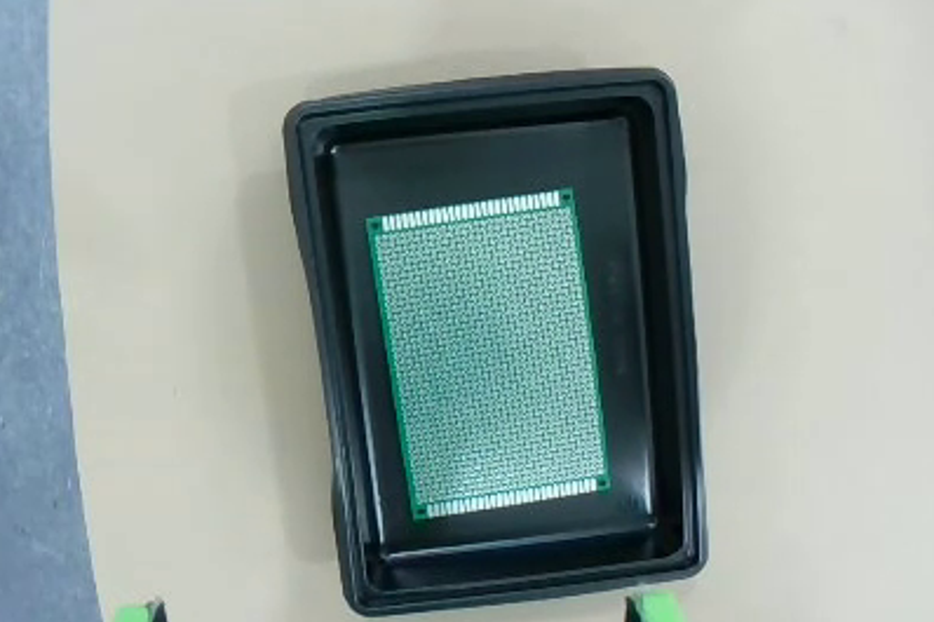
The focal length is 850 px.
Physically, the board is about 4.7 inches in length.
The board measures 3.1 inches across.
